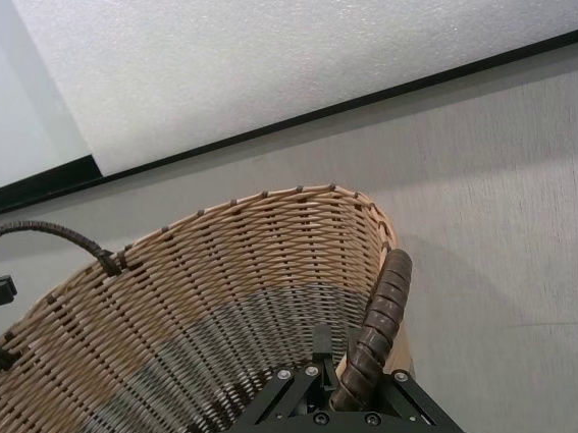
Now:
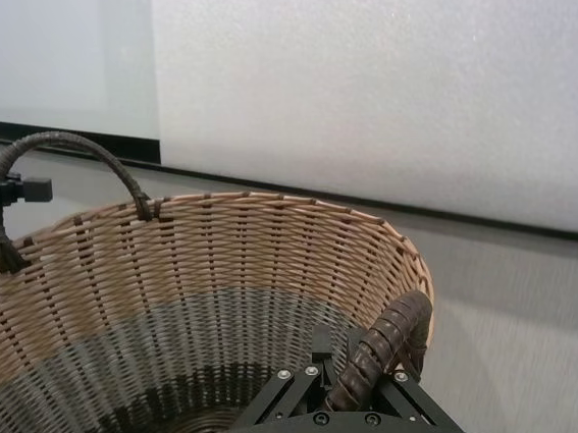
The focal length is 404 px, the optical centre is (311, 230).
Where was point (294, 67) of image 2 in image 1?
[176, 16]
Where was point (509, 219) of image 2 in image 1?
[438, 72]
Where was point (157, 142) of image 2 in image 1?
[90, 157]
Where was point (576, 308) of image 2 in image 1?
[540, 135]
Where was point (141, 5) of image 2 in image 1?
[13, 24]
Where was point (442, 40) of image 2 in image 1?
out of view
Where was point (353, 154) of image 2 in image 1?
[266, 78]
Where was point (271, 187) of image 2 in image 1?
[209, 150]
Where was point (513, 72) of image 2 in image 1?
out of view
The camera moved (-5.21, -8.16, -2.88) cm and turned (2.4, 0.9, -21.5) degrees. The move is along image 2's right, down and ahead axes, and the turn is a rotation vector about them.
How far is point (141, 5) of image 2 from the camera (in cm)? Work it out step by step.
In image 1: (13, 24)
Lens distortion: small
Without the rotation = (13, 24) rotated by (-2.4, -0.9, 21.5) degrees = (103, -51)
Shift in y = -51 - 5 = -56 px
Pixels from centre = -51 - 230 = -281 px
Depth = (focal length × move down - pixels from centre × move ahead) / shift = (404 × (-8.16) - (-281) × (-2.88)) / (-56) = (-3296.64 - 809.28) / (-56) = -4105.92 / (-56) = 73.3 cm
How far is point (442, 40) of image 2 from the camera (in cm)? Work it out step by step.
In image 1: out of view, so can't triangulate
Depth by eye ≈ 46.3 cm
